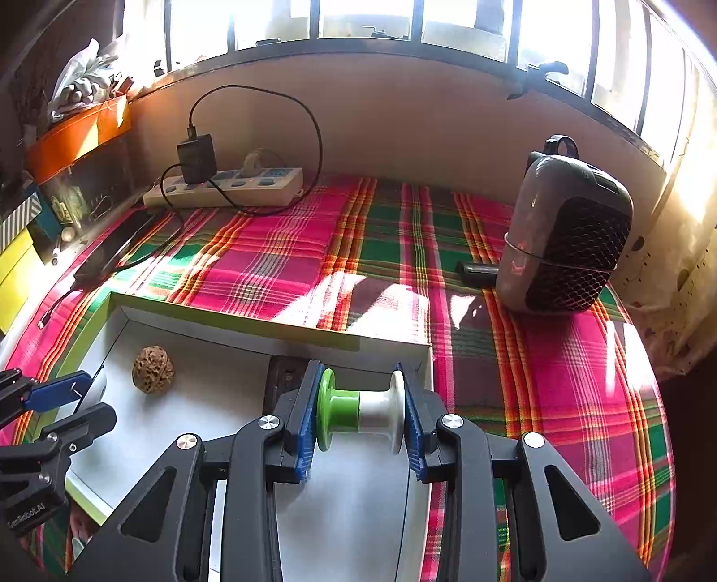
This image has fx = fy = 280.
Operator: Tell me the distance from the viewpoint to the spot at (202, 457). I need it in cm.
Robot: The camera is 6.2 centimeters from the spot at (202, 457).
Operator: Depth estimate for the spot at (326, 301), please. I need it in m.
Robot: About 0.206 meters from the camera.
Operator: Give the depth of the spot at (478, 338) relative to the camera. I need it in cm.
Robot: Approximately 18.8 centimeters.
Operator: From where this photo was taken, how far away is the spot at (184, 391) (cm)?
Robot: 14.5 centimeters, roughly.
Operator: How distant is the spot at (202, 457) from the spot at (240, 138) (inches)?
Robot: It comes to 17.7 inches.
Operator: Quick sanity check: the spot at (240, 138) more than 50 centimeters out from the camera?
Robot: no
